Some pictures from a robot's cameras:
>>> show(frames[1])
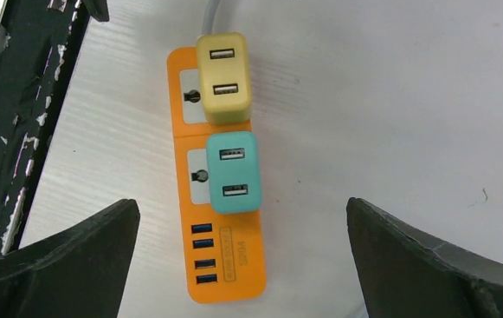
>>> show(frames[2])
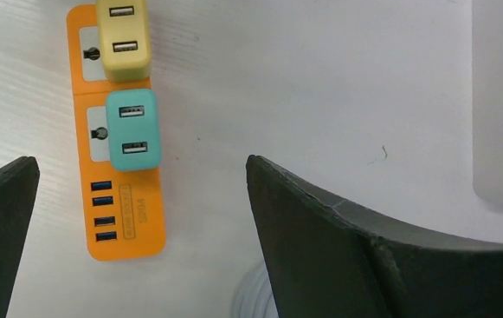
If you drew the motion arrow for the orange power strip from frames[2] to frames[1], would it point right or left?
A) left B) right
B
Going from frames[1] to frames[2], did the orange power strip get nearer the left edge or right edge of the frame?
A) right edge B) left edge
B
